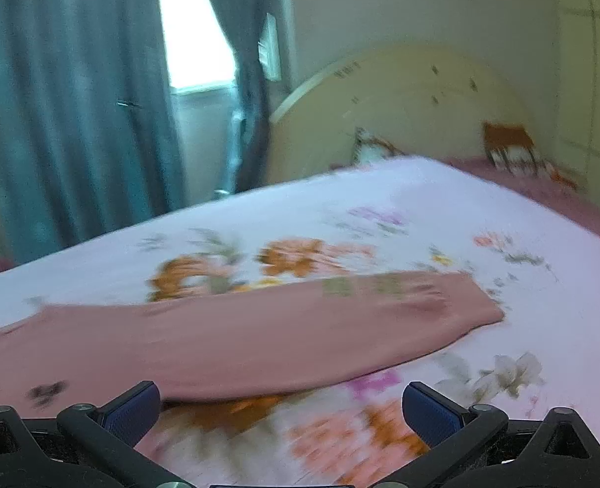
- Would you say the spot at (146, 154) or the spot at (350, 202) is farther from the camera?
- The farther one is the spot at (146, 154).
- In this image, is the spot at (237, 451) over 10 centimeters away from the camera? Answer yes or no.
- Yes
- Tell me the distance from the viewpoint to the spot at (532, 279). (Unit: centimeters)
- Estimated at 41.4 centimeters.
- Tell me the distance from the viewpoint to the spot at (48, 469). (Unit: centimeters)
- The camera is 4.6 centimeters from the spot at (48, 469).
